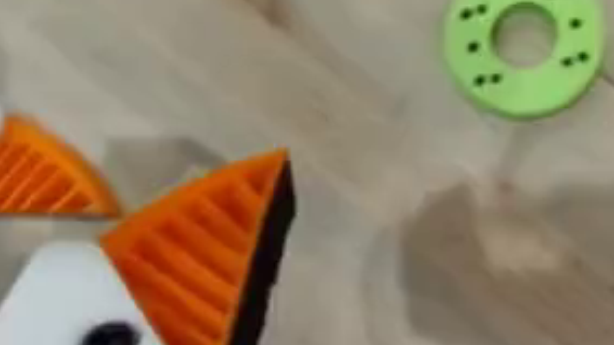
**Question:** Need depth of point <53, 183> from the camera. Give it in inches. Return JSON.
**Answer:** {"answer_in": 12.6}

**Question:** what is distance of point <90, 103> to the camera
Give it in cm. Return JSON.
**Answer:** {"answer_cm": 50.6}

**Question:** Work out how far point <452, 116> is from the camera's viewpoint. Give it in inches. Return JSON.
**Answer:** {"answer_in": 17.7}

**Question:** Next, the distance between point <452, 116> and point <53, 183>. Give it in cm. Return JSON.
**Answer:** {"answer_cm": 22.2}

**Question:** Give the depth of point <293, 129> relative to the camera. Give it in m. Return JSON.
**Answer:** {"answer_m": 0.473}

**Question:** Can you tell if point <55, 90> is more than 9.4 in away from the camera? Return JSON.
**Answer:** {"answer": true}

